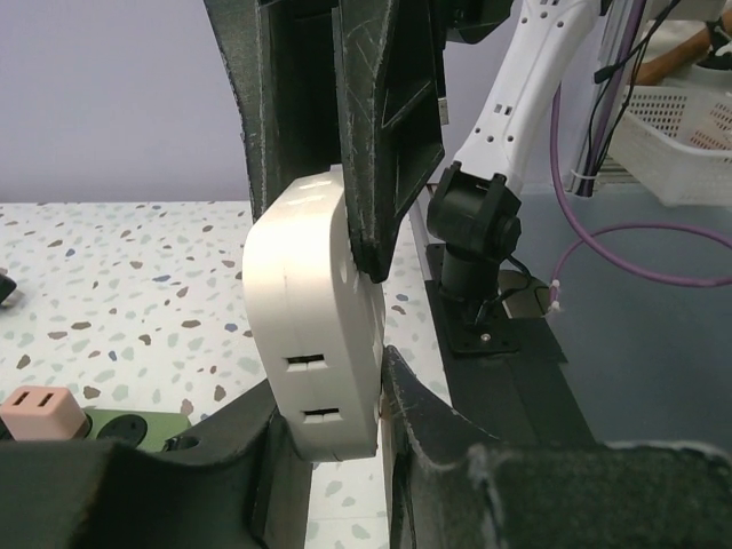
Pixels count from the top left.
Point x=110, y=18 is at a depth of 592 millimeters.
The camera sees point x=437, y=353 at a depth of 457 millimeters.
Going straight from point x=711, y=382 to point x=437, y=353 covers 263 millimeters.
The distance between the lens and point x=448, y=344 is 462 millimeters.
From where the picture was taken, point x=711, y=382 is about 424 millimeters away.
From the viewpoint of this photo, point x=165, y=391 is 414 millimeters away.
Measured from the camera, point x=117, y=317 is 494 millimeters away.
